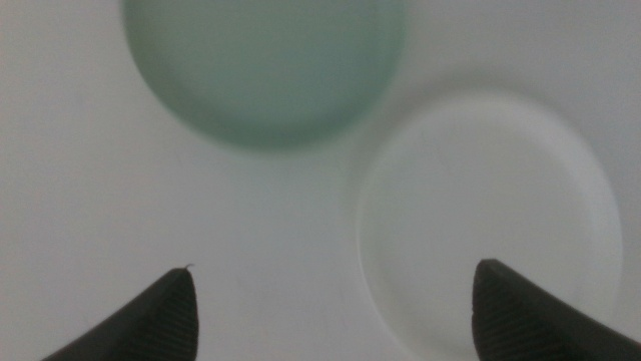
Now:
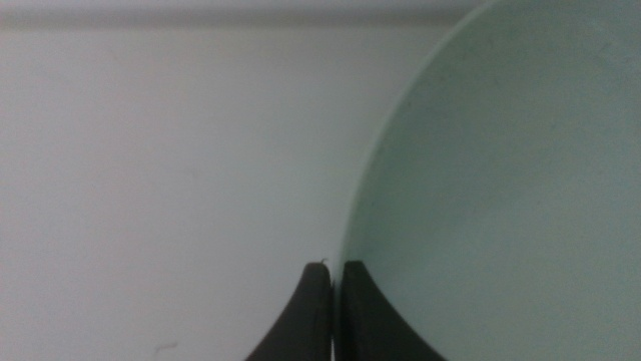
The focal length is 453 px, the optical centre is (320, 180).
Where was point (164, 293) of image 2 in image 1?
[60, 65]
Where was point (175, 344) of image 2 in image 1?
[74, 93]
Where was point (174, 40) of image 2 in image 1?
out of view
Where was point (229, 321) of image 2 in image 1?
[104, 75]
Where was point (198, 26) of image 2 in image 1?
out of view
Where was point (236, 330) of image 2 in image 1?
[110, 79]
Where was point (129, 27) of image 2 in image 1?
out of view
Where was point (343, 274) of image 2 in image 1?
on the gripper
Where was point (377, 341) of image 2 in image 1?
on the gripper
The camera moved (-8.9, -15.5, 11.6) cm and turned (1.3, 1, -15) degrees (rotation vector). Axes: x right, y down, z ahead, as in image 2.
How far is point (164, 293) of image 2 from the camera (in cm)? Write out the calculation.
Same point in image 1: (60, 65)
Lens distortion: small
Corrected for the turn = (60, 65) rotated by (-1.3, -1, 15) degrees = (89, 10)
Disparity in y = 10 - 293 = -283 px
Pixels from centre = 10 - 180 = -170 px
Depth = (focal length × move down - pixels from centre × move ahead) / disparity = (453 × (-15.5) - (-170) × 11.6) / (-283) = (-7021.5 - (-1972)) / (-283) = -5049.5 / (-283) = 17.8 cm
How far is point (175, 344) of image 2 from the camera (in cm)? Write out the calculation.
Same point in image 1: (74, 93)
Lens distortion: small
Corrected for the turn = (74, 93) rotated by (-1.3, -1, 15) degrees = (95, 41)
Disparity in y = 41 - 344 = -303 px
Pixels from centre = 41 - 180 = -139 px
Depth = (focal length × move down - pixels from centre × move ahead) / disparity = (453 × (-15.5) - (-139) × 11.6) / (-303) = (-7021.5 - (-1612.4)) / (-303) = -5409.1 / (-303) = 17.9 cm
